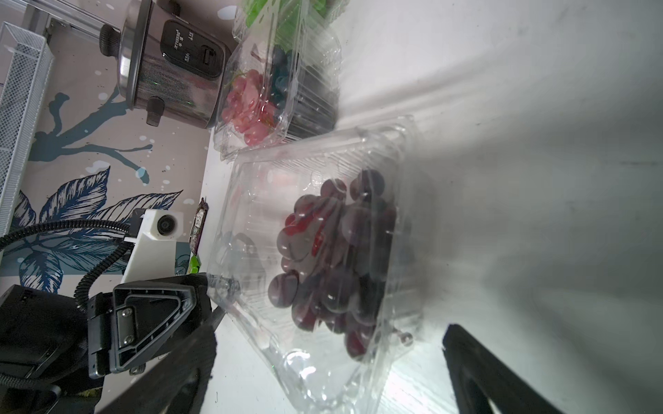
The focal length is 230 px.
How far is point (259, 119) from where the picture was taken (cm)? About 25.0 centimeters from the camera.
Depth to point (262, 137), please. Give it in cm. That's 25.3 centimeters.
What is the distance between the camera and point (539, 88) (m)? Depth: 0.112 meters.
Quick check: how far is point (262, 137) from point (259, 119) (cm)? Looks like 1.8 centimeters.
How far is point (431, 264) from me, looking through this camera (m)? 0.139 meters from the camera.
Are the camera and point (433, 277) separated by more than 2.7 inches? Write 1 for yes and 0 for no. 1
